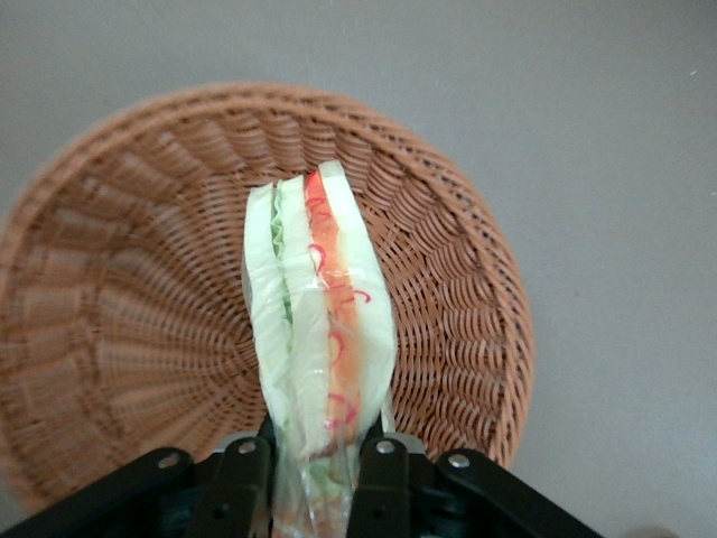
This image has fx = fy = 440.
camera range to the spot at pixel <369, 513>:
8.5 centimeters
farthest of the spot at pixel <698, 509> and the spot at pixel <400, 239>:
the spot at pixel <698, 509>
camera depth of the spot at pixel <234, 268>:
26.5 centimeters
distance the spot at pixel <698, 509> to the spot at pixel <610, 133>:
27.2 centimeters
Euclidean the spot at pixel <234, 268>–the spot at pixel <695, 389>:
32.3 centimeters
